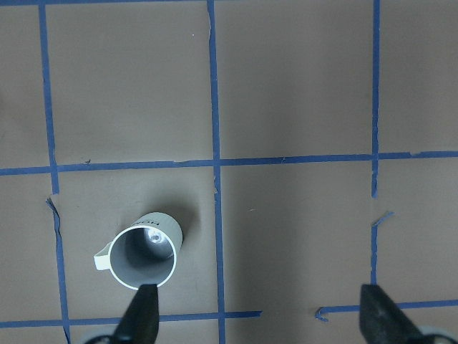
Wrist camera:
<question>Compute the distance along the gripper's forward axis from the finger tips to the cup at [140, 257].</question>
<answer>32.0 cm</answer>
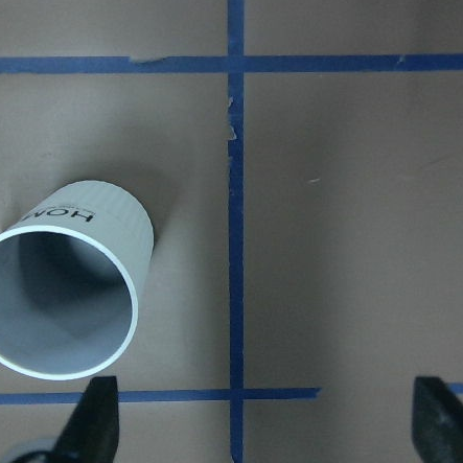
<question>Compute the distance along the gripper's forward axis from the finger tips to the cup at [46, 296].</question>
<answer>13.7 cm</answer>
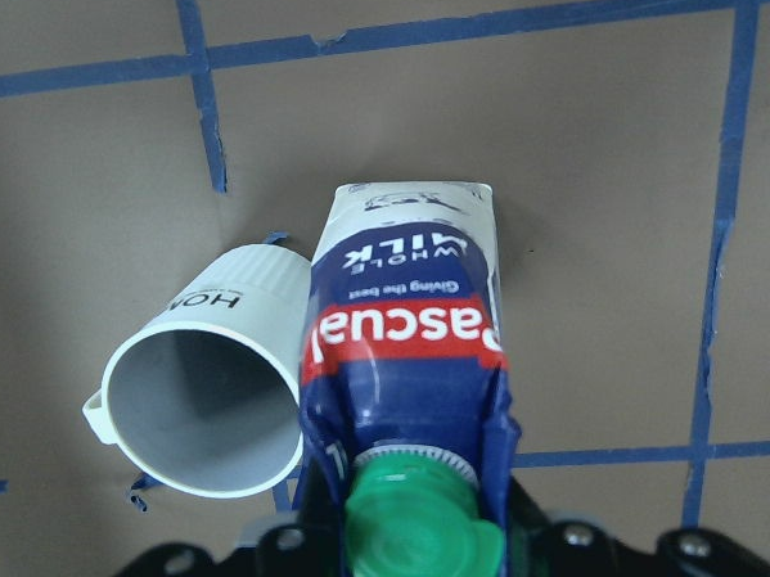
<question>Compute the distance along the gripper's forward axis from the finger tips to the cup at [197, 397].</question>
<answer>12.3 cm</answer>
